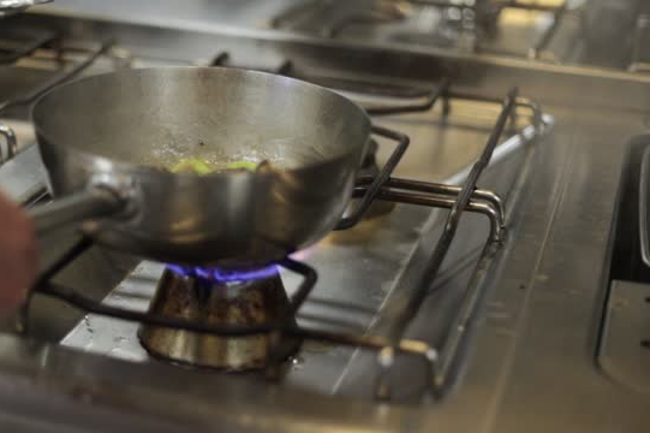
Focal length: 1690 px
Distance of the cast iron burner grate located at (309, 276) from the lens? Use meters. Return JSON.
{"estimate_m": 0.959}
